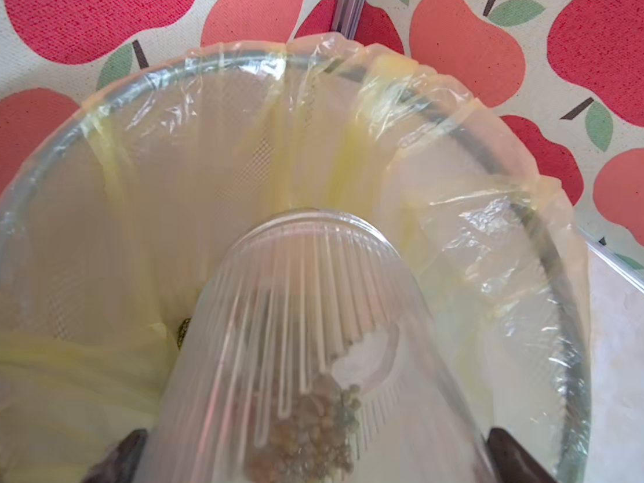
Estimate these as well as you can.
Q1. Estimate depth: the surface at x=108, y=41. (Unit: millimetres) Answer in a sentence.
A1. From the lens, the surface at x=108, y=41 is about 357 millimetres away.

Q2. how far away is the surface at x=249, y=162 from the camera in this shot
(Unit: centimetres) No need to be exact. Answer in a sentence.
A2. From where the picture was taken, the surface at x=249, y=162 is about 22 centimetres away.

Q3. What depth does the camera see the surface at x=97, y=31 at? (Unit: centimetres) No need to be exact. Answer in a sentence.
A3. In camera coordinates, the surface at x=97, y=31 has a depth of 34 centimetres.

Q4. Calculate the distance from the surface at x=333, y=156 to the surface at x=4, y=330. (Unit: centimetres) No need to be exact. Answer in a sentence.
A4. The actual distance between the surface at x=333, y=156 and the surface at x=4, y=330 is close to 16 centimetres.

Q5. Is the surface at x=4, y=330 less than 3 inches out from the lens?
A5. nope

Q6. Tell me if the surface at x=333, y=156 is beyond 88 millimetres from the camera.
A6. yep

